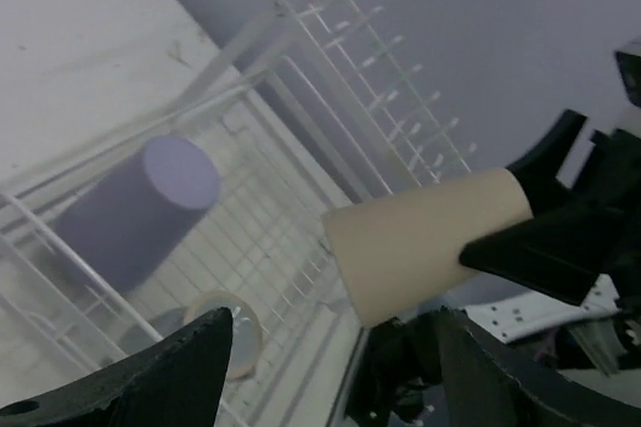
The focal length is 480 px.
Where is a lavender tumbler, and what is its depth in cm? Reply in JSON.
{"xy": [128, 223], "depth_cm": 33.7}
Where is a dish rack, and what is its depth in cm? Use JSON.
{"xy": [315, 48], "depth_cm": 40.6}
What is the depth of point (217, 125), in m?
0.646
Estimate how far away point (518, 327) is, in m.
0.586
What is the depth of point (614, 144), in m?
0.306
